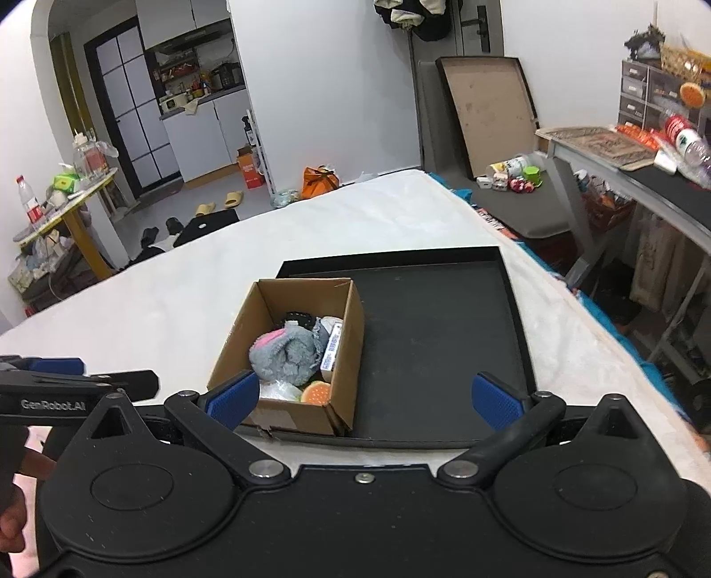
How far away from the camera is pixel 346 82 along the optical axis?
4.918ft

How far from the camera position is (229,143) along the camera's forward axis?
2497 millimetres

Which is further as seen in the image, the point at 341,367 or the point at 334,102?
the point at 334,102

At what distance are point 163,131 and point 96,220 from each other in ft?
5.498

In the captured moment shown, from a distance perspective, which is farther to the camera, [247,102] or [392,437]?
[247,102]

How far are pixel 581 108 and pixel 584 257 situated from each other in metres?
0.471

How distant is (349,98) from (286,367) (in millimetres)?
1619

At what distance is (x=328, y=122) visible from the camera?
1.614 m

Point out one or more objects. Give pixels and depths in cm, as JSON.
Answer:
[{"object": "burger-shaped toy", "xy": [315, 393], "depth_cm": 38.0}, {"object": "brown cardboard box", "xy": [350, 338], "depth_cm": 40.9}, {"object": "shallow black tray", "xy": [440, 338], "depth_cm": 47.4}]

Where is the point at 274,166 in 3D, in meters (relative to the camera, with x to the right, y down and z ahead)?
(-0.489, -0.684, 1.669)

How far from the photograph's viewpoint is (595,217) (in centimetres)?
62.7

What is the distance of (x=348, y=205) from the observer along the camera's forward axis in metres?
0.838

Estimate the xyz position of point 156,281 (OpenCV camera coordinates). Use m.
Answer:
(-0.530, -0.028, 0.726)

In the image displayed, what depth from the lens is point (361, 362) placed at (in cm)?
46.6

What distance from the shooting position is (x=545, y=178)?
0.905m

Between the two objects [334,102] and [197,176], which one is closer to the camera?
[334,102]

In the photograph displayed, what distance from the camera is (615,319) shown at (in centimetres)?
67.1

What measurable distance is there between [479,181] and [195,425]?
98.0 cm
